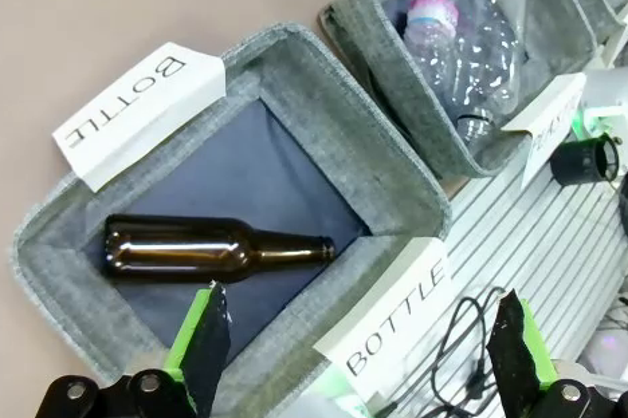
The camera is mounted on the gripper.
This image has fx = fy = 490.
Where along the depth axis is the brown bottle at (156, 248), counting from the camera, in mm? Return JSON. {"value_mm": 356}
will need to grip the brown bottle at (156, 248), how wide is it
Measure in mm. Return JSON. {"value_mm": 50}
